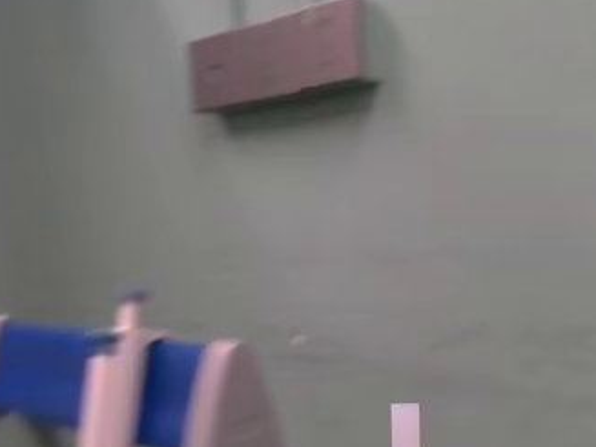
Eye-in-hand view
1. Give me the depth of the spot at pixel <203, 389>. Report lengths in cm. Roughly is fine.
42 centimeters
2. Is the spot at pixel <558, 106> or the spot at pixel <115, 143> the nearer one?
the spot at pixel <558, 106>
3. please estimate depth for the spot at pixel <387, 312>
Report lengths in cm. Roughly is fine.
80 centimeters
